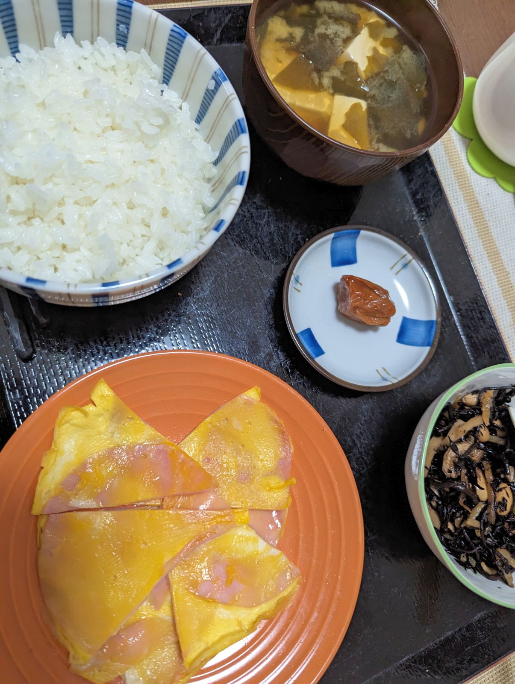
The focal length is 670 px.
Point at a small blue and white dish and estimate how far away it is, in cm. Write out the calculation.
Position in the image: (354, 338)
Edges: (315, 237), (407, 381)
Size in pixels = √((407 − 315)² + (381 − 237)²) = 171 px
True size ≈ 10.3 cm
Depth = focal length × true size / size in pixels = 670 × 10.3 / 171 = 40.4 cm
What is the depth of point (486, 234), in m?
0.473
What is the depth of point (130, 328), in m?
0.373
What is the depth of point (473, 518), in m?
0.367
